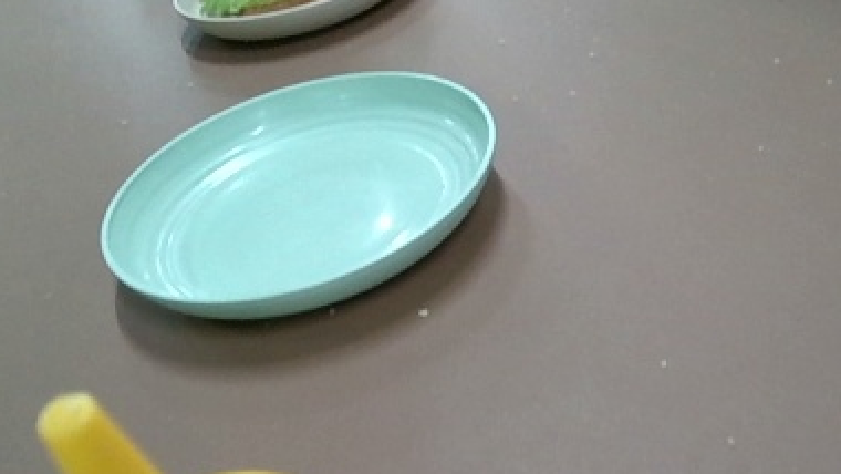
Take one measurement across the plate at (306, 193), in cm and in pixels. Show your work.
Real size ≈ 19.3 cm
Edge pixels: (117, 276), (490, 116)
Apparent size = √((490 - 117)² + (276 - 116)²) = 406 px
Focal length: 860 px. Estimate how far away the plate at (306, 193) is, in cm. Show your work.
Depth = focal length × real size / apparent size = 860 × 19.3 / 406 = 40.9 cm
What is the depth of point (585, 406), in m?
0.310
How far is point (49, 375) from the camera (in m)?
0.382
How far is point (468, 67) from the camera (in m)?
0.532
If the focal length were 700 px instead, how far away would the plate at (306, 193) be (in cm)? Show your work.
Depth = focal length × real size / apparent size = 700 × 19.3 / 406 = 33.3 cm
